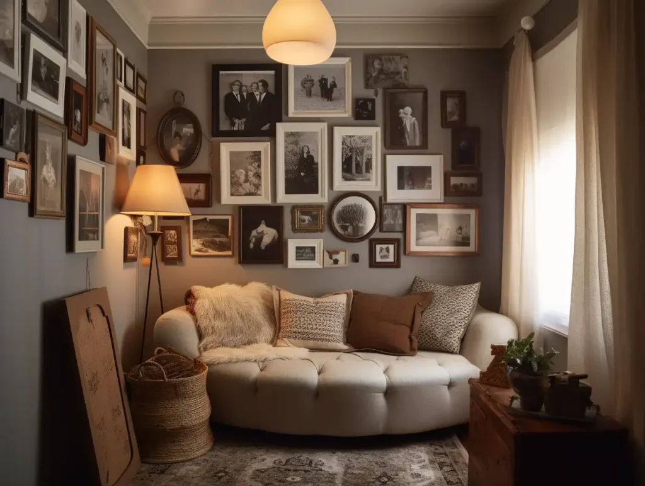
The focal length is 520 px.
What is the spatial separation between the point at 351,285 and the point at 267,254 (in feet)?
2.29

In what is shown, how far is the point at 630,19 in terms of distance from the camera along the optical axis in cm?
208

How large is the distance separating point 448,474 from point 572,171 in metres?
1.78

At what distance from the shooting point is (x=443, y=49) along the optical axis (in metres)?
4.03

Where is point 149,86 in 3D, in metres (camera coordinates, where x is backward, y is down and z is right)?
(-4.04, -1.22, -1.34)

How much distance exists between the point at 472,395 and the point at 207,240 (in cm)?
234

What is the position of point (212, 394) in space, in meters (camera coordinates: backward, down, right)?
(-3.17, 0.93, -0.67)

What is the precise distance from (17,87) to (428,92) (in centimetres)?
283

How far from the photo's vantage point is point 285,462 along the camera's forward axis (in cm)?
285

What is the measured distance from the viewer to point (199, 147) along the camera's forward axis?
13.2 ft

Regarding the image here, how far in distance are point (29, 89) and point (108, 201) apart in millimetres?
1040

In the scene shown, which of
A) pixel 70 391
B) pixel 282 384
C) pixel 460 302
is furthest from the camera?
pixel 460 302

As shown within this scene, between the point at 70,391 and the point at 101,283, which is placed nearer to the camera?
the point at 70,391

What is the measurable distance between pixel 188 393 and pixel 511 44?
3.27 m

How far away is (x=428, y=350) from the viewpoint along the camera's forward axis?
141 inches

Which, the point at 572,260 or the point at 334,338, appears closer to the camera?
the point at 572,260

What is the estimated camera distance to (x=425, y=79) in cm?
403

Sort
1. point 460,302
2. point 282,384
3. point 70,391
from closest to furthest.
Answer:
point 70,391 → point 282,384 → point 460,302

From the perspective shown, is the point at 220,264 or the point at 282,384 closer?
the point at 282,384

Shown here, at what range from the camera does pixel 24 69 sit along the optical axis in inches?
87.7

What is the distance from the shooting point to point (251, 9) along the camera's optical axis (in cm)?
382

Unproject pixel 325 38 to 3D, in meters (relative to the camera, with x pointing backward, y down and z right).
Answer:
(-2.21, -0.87, 0.01)

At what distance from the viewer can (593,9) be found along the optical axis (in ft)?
7.48
